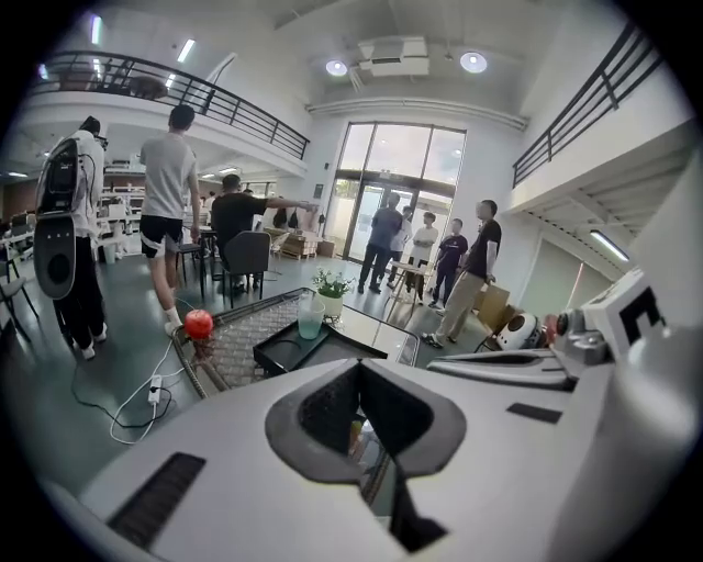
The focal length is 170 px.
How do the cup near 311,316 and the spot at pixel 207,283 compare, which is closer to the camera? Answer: the cup near 311,316
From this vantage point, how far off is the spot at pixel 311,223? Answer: 452.4 centimeters
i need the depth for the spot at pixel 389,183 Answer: 403.7 centimeters
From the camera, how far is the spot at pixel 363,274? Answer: 294.9 centimeters
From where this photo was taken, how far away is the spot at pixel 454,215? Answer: 342.1 centimeters
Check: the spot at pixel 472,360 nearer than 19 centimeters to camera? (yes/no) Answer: yes
